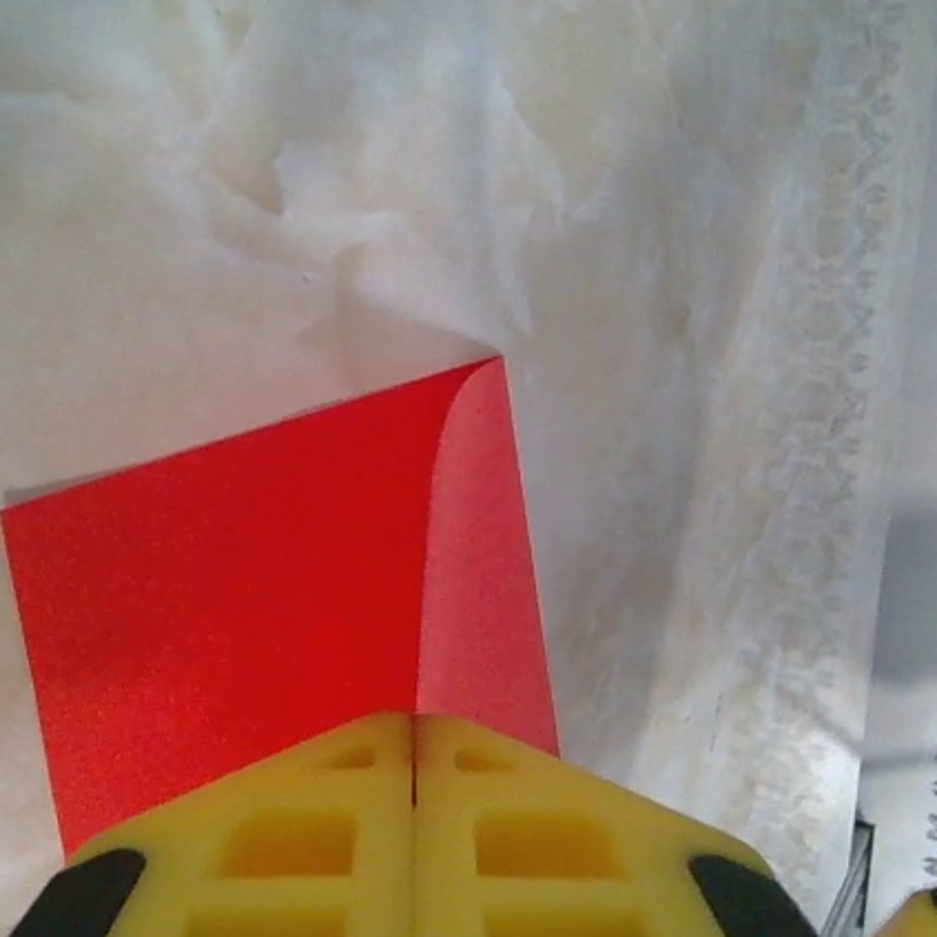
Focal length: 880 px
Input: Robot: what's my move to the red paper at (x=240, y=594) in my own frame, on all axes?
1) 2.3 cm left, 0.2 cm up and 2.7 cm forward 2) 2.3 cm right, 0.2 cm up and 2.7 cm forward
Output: 1) 2.3 cm left, 0.2 cm up and 2.7 cm forward
